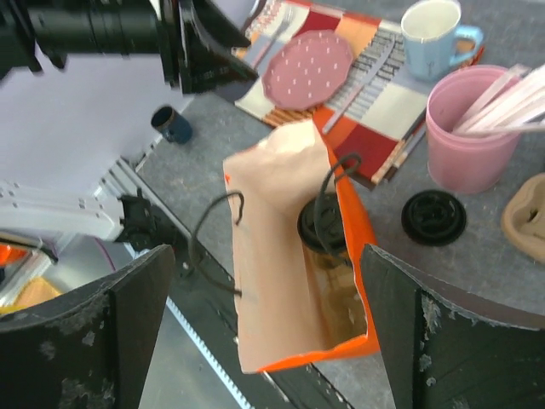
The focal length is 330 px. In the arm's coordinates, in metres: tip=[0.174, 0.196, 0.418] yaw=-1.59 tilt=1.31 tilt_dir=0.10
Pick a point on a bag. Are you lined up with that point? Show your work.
Bag: pixel (281, 265)
Where the gripper would land if lowered straight down: (382, 322)
Offset right in the image ≈ -0.097 m
Offset up in the image ≈ 0.063 m
Image right, in the arm's axes = (cos(yaw), sin(yaw)) = (cos(-1.59), sin(-1.59)) = (-0.019, -1.000)
Image up, in the arm's axes = (-sin(yaw), cos(yaw)) = (1.000, -0.019)
Move = offset right · image right + offset up · image up = -0.097 · (-0.019, -1.000) + 0.063 · (1.000, -0.019) = (0.065, 0.096) m
New position = tip + move = (0.174, 0.196) + (0.065, 0.096) = (0.239, 0.292) m
Distance to move = √(0.065² + 0.096²) = 0.116 m
Lined up (within 0.02 m)? 0.116 ≥ 0.02, so no
